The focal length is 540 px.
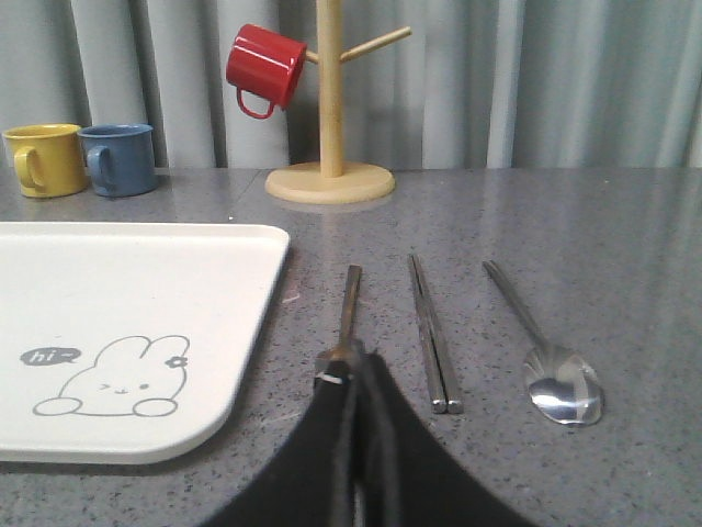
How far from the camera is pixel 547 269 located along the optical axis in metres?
0.408

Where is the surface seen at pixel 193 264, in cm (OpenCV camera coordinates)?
(-11.8, 1.0, 41.5)

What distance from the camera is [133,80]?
0.677 m

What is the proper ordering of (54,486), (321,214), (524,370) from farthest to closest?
(321,214) → (524,370) → (54,486)

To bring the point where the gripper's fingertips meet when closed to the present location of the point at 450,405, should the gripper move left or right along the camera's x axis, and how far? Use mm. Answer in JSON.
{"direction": "right", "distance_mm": 45}

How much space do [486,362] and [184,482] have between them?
0.162 meters

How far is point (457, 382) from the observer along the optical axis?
27.7 centimetres

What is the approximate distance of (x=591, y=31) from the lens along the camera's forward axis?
631 mm

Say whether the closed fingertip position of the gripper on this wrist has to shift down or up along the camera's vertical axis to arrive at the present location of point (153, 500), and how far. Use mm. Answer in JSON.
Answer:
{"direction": "down", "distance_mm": 64}

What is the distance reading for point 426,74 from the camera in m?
0.656

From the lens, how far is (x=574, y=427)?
24.6 cm

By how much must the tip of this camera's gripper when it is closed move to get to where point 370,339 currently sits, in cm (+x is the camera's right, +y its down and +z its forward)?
(1.0, 2.0, 19.8)

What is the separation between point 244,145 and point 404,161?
20.9 centimetres

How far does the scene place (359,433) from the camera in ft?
0.290

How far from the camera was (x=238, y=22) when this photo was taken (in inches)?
25.27

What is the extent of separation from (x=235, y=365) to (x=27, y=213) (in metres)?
0.367

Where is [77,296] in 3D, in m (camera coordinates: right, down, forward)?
(-0.181, 0.031, 0.364)

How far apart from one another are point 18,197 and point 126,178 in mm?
121

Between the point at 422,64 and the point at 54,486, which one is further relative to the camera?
the point at 422,64

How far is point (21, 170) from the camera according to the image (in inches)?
22.01

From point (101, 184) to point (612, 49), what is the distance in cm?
60.4

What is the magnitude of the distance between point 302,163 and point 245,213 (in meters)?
0.169

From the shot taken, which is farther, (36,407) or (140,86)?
(140,86)

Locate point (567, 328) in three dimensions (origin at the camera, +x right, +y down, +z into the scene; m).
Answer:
(0.132, 0.047, 0.327)

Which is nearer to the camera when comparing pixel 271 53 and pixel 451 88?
pixel 271 53

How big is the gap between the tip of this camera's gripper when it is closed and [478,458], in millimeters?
135

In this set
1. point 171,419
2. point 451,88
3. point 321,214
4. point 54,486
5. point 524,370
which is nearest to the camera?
point 54,486
